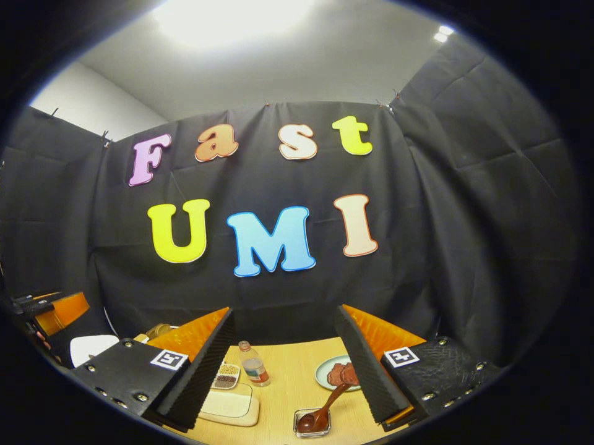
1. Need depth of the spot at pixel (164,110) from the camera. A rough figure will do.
The camera is 169 centimetres from the spot at pixel (164,110).
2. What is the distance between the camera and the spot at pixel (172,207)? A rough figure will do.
It's 82 centimetres away.
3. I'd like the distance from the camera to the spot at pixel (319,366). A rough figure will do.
Roughly 47 centimetres from the viewpoint.
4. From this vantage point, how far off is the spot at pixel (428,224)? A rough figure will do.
I'd say 82 centimetres.
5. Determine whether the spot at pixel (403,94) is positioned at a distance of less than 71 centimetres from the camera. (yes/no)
no
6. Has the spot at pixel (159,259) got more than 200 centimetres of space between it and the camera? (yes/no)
no
